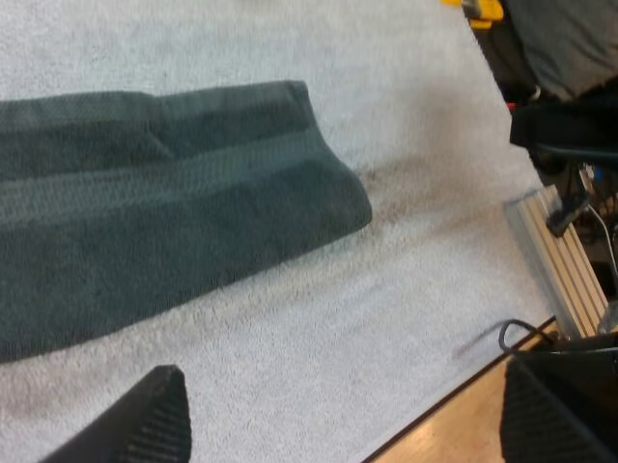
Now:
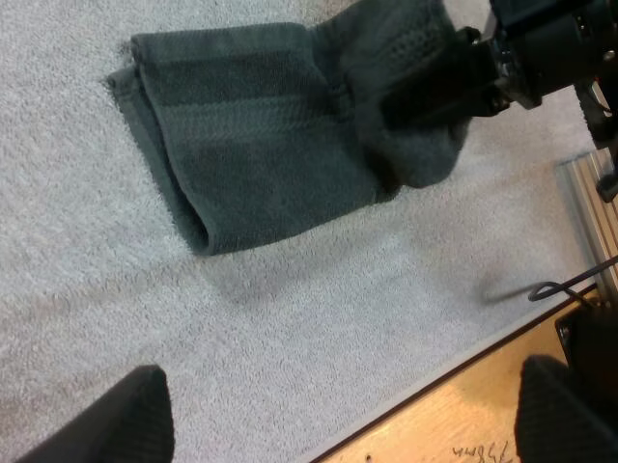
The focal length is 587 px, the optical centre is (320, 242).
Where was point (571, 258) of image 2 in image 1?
[527, 294]
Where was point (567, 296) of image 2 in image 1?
[527, 332]
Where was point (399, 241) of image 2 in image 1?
[359, 291]
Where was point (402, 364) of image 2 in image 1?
[370, 414]
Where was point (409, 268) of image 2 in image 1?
[371, 317]
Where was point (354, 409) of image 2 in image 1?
out of view
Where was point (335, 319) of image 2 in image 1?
[300, 375]
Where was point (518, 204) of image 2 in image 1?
[472, 246]
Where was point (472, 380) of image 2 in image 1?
[442, 424]
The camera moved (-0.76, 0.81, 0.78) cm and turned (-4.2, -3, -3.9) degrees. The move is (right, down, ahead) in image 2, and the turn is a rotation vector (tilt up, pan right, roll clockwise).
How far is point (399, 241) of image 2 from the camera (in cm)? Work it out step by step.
Same point in image 1: (359, 291)
Lens distortion: small
Without the rotation = (359, 291) rotated by (4.2, 3, 3.9) degrees = (388, 252)
Parallax in x = 388 − 399 = -11 px
Pixels from centre = 388 − 320 = 68 px
Depth = (focal length × move right − pixels from centre × move ahead) ÷ parallax = (587 × (-0.76) − 68 × 0.78) ÷ (-11) = (-446.12 − 53.04) ÷ (-11) = -499.16 ÷ (-11) = 45.4 cm
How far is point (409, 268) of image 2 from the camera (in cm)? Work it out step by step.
Same point in image 1: (371, 317)
Lens distortion: small
Without the rotation = (371, 317) rotated by (4.2, 3, 3.9) degrees = (398, 278)
Parallax in x = 398 − 409 = -11 px
Pixels from centre = 398 − 320 = 78 px
Depth = (focal length × move right − pixels from centre × move ahead) ÷ parallax = (587 × (-0.76) − 78 × 0.78) ÷ (-11) = (-446.12 − 60.84) ÷ (-11) = -506.96 ÷ (-11) = 46.1 cm
